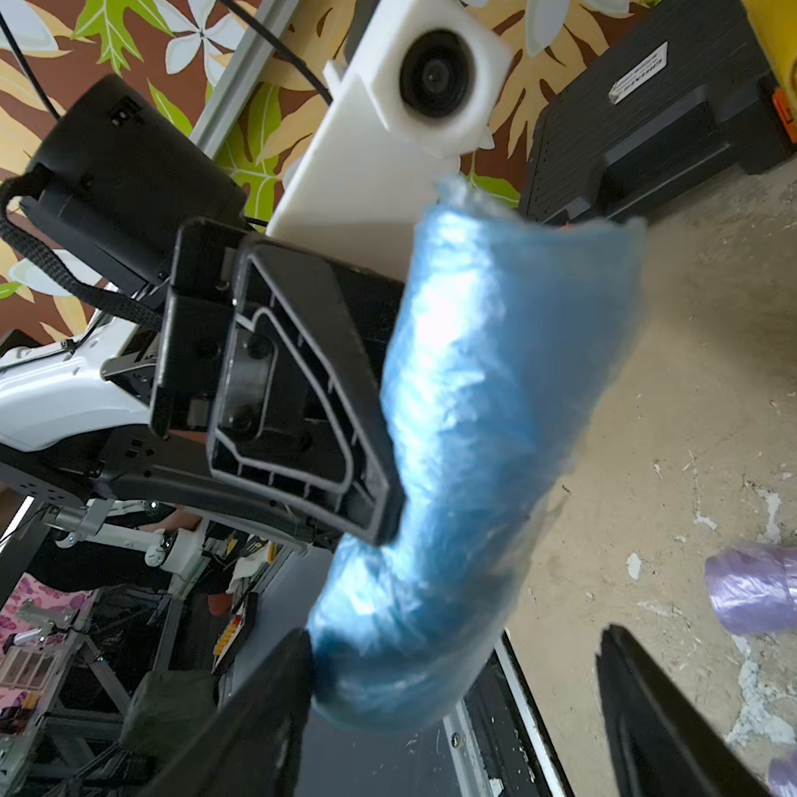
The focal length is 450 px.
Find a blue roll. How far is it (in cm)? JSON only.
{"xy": [511, 344], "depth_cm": 6.9}
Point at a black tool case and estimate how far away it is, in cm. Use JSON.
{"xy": [617, 156], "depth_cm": 45.5}
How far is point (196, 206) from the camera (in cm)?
17.8
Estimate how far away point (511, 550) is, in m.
0.08
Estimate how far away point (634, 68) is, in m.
0.50
